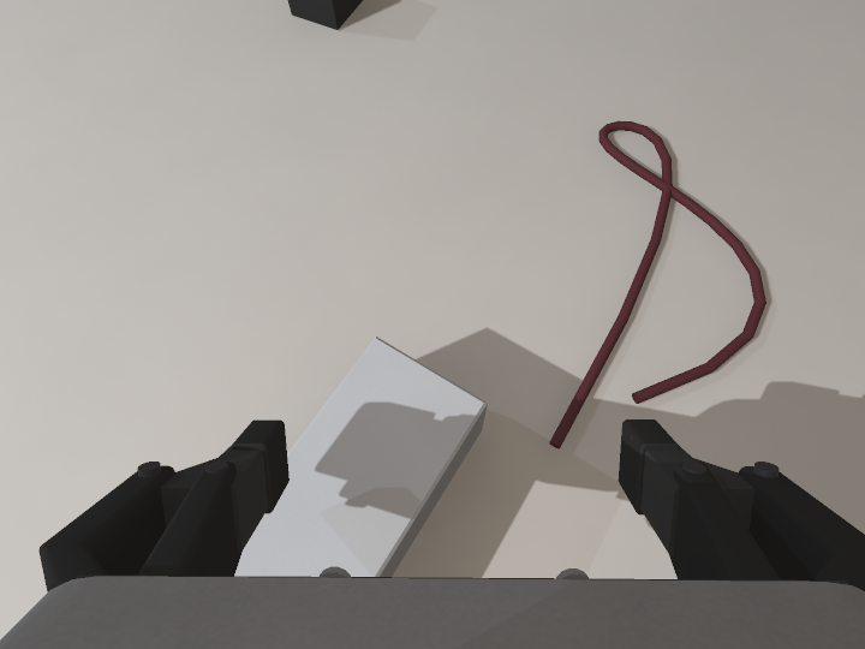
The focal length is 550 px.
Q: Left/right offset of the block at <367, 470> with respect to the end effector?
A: left by 2.5 cm
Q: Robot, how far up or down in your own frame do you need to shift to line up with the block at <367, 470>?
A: down by 1.2 cm
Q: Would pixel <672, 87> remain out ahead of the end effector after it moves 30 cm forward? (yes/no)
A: no
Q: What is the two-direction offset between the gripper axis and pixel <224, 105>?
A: left by 11.7 cm, then up by 11.2 cm
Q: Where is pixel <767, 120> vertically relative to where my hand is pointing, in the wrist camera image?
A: up by 10.3 cm
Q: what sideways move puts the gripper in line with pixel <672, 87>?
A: right by 11.1 cm
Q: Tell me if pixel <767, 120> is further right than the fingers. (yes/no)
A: yes
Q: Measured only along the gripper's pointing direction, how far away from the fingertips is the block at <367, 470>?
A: approximately 1.2 cm
